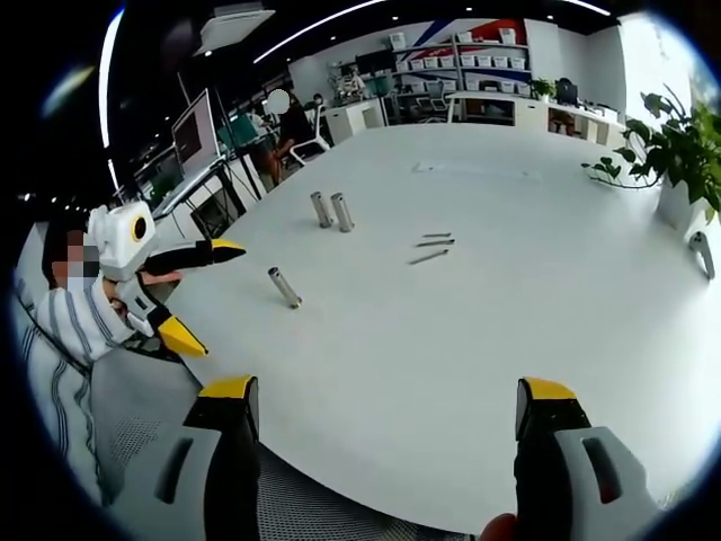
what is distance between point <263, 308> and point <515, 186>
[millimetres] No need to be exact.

Roughly 494 mm.

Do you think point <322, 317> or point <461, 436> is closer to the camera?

Point <461, 436>.

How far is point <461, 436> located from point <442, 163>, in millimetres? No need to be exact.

Roughly 549 mm.

